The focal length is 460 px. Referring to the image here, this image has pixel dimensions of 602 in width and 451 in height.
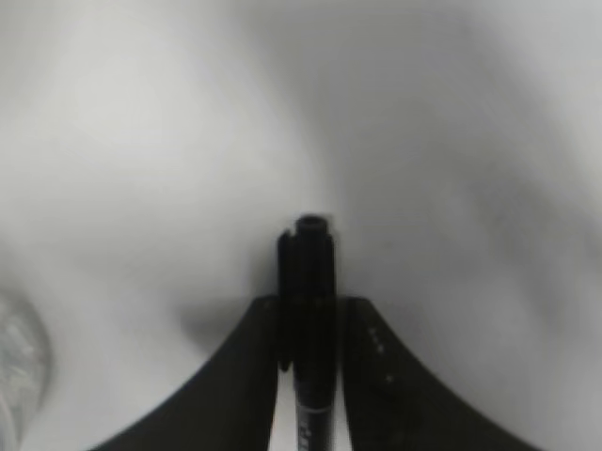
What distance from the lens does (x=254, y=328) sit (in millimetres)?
99

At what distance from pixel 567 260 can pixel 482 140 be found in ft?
0.125

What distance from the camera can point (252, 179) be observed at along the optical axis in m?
0.105

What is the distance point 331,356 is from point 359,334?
19 millimetres

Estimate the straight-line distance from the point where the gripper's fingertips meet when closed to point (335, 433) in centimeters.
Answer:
3.2

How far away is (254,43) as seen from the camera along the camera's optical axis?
9.5cm

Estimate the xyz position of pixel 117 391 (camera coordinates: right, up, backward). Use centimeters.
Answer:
(-5.0, -4.9, -12.6)

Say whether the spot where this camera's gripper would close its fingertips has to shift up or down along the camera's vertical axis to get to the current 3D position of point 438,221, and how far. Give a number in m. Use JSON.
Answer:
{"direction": "up", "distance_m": 0.029}

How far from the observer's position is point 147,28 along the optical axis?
94 millimetres

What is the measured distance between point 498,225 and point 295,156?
0.164 ft

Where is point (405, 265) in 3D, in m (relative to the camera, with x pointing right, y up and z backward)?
(0.025, -0.013, -0.113)

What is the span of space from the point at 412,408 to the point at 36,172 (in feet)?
0.301

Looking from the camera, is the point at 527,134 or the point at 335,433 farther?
the point at 335,433

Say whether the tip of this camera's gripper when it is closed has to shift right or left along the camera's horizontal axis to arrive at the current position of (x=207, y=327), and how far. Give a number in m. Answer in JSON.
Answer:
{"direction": "left", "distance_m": 0.026}

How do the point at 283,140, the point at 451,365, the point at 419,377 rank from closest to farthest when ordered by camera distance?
the point at 419,377 → the point at 283,140 → the point at 451,365

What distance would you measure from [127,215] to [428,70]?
7.4cm

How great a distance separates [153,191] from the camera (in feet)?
0.348

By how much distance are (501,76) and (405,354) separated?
0.060 meters

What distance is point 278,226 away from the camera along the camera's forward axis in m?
0.109

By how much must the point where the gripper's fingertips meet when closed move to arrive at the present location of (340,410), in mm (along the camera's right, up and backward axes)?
(8, -23, -6)

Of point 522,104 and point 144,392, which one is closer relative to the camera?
point 522,104

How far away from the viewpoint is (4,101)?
99 millimetres

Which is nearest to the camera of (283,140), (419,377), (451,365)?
(419,377)

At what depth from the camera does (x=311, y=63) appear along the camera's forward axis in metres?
0.096

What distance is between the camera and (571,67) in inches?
3.78

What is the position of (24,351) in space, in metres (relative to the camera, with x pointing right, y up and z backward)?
(-0.072, -0.037, -0.122)
